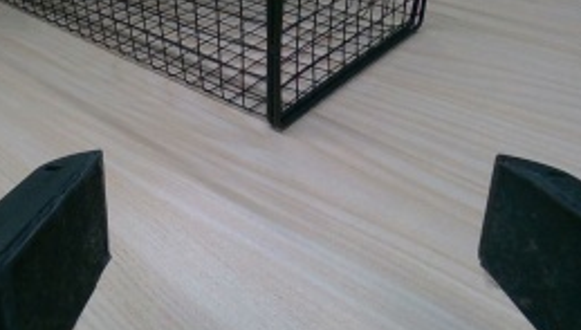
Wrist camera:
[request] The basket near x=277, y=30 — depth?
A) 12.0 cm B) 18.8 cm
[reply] B)
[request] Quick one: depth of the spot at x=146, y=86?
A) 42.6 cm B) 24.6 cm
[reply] B)
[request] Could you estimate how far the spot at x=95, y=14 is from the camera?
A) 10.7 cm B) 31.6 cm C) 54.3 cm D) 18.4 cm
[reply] B)
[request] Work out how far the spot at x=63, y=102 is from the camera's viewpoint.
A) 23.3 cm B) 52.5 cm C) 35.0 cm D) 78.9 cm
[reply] A)
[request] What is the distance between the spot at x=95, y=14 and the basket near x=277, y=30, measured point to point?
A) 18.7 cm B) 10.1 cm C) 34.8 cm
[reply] A)
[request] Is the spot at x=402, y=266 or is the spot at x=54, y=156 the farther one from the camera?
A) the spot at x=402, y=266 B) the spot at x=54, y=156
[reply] B)
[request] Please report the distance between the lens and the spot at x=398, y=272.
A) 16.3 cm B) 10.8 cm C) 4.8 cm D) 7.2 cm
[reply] A)
